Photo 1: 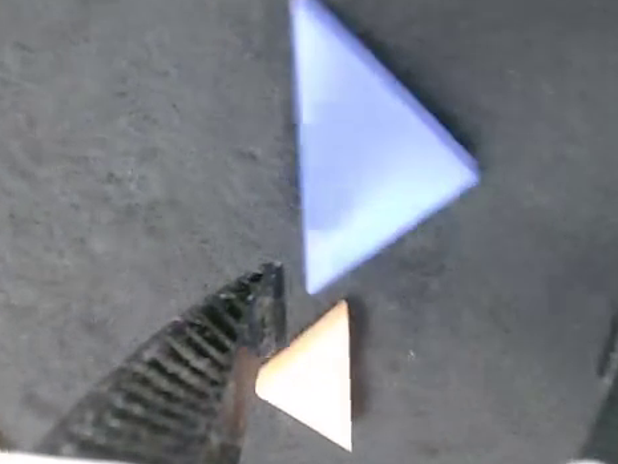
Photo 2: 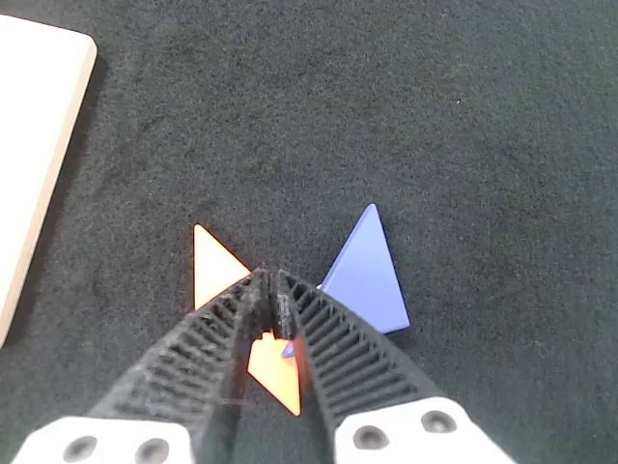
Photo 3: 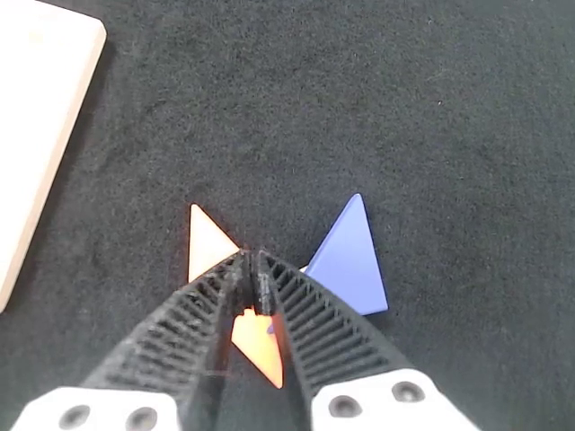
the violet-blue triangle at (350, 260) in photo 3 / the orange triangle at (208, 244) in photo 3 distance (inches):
2.2
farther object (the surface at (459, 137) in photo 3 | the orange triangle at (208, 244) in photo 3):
surface at (459, 137) in photo 3
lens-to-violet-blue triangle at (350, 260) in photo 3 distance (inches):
6.2
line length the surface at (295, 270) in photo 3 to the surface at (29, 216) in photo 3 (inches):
4.1
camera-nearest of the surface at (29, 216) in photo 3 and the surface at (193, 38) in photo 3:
surface at (29, 216) in photo 3
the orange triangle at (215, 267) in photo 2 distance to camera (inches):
6.4
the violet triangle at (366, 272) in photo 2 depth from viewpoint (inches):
6.3
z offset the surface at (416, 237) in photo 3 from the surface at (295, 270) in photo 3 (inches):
2.5
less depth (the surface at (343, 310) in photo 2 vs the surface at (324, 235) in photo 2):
surface at (343, 310) in photo 2
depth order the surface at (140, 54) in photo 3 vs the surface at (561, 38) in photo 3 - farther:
surface at (561, 38) in photo 3
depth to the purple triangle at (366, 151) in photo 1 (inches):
4.8
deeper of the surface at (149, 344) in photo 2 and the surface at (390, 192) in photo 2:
surface at (390, 192) in photo 2
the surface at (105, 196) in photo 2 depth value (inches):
6.6
